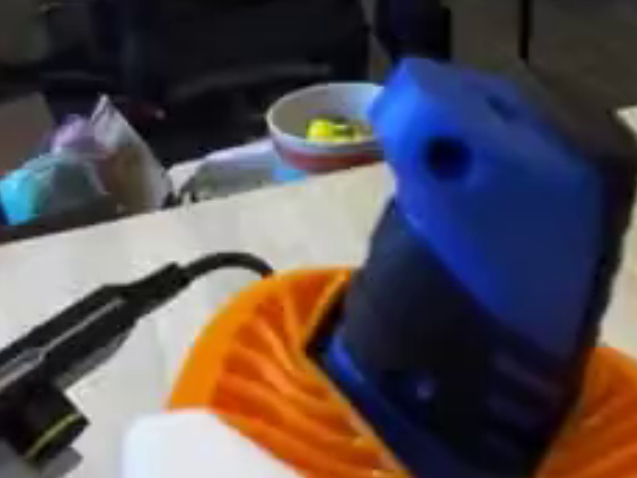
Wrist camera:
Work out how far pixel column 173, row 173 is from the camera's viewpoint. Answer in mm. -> 1220 mm
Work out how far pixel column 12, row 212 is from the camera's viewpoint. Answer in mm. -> 1056 mm
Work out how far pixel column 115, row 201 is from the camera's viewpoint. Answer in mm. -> 1089 mm
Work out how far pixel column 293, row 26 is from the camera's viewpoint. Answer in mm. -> 2181 mm
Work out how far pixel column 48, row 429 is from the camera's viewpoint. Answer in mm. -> 285 mm
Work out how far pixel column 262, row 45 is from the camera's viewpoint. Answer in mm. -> 2181 mm
